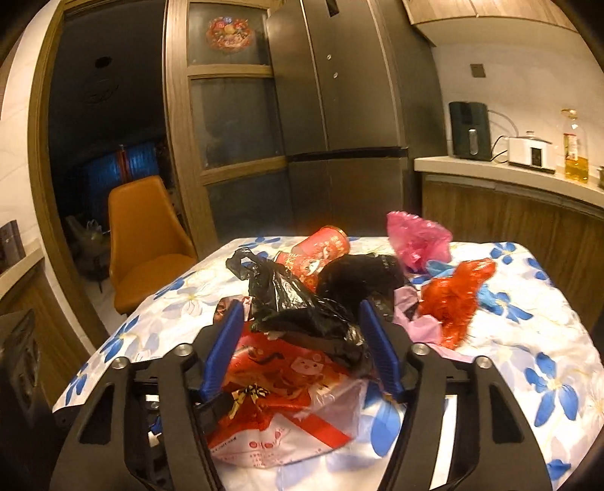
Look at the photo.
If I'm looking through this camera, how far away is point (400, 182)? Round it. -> 80 cm
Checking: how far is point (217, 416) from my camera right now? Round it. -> 11 cm
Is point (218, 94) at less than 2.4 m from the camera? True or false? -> True
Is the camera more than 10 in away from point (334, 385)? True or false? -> False
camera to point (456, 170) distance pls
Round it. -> 70 cm
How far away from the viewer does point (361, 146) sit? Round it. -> 86 cm
